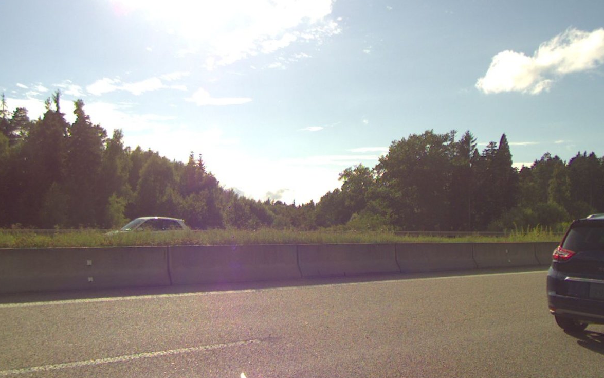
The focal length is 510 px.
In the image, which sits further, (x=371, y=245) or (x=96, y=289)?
(x=371, y=245)

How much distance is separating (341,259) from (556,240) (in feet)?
27.6

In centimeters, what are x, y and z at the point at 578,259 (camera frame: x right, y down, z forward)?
(265, 67, 532)

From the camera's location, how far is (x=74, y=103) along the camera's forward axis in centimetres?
6700

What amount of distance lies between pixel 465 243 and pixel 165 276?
1042 cm

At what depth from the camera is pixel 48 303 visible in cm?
753

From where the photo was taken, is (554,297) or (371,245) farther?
(371,245)

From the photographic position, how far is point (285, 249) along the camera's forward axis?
12.6 metres

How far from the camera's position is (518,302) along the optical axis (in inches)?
221

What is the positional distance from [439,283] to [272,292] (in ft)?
13.7

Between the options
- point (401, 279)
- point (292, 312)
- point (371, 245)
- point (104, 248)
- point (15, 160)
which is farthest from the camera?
point (15, 160)

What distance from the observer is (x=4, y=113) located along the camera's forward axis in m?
72.1

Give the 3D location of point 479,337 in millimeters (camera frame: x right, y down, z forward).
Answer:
(2142, 1754, 6483)

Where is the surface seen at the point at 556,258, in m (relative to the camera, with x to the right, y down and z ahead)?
(2.50, 0.68, 5.42)

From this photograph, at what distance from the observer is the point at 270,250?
40.3ft

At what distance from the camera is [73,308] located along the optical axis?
7.23 m

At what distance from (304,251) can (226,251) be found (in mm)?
2274

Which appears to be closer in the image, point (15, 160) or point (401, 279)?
point (401, 279)

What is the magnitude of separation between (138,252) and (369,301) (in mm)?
4779

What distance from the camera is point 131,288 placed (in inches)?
366

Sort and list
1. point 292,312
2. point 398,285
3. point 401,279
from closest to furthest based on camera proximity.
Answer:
point 292,312
point 398,285
point 401,279

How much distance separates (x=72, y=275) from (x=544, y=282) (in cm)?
807

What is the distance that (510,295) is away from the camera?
5.87 m
